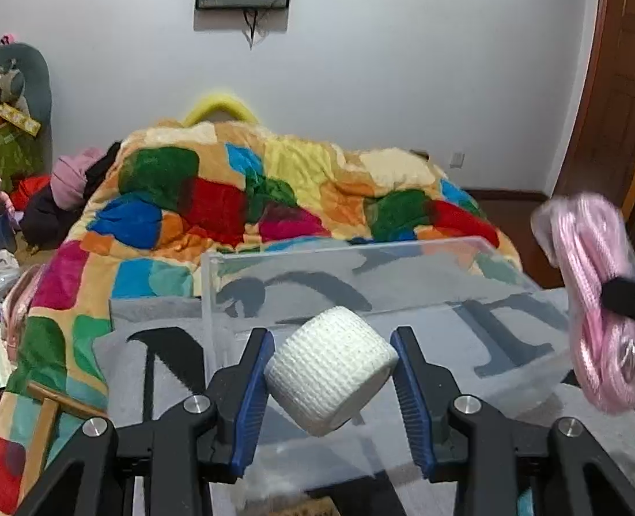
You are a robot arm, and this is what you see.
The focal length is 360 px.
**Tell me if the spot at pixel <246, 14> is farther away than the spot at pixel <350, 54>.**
No

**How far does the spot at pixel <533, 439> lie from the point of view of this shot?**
Around 6.4 cm

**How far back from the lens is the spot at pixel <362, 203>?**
Around 80.2 cm

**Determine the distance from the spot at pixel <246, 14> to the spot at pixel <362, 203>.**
Around 111.5 cm

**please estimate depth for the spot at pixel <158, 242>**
Around 56.2 cm

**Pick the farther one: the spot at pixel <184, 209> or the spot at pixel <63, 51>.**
The spot at pixel <63, 51>

